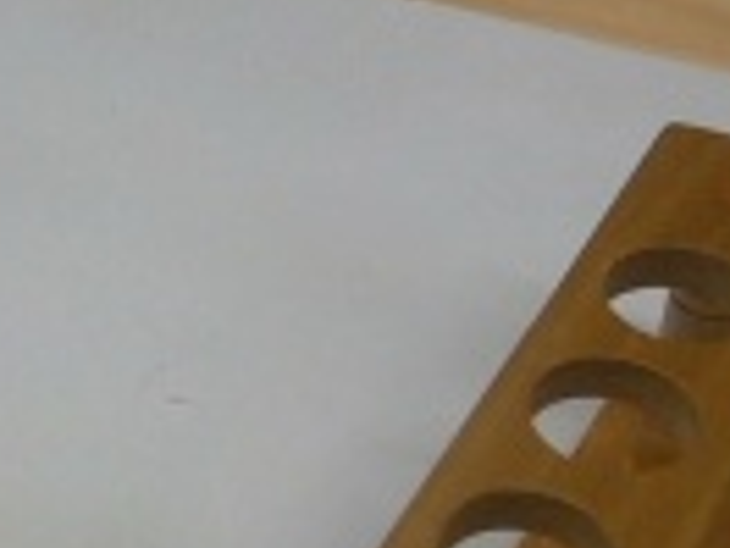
depth reading for the spot at (85, 279)	0.34 m
depth reading for the spot at (655, 506)	0.17 m
depth reading for the spot at (69, 512)	0.27 m
depth reading for the spot at (30, 124)	0.40 m
depth reading for the spot at (63, 91)	0.41 m
depth reading for the spot at (566, 179)	0.37 m
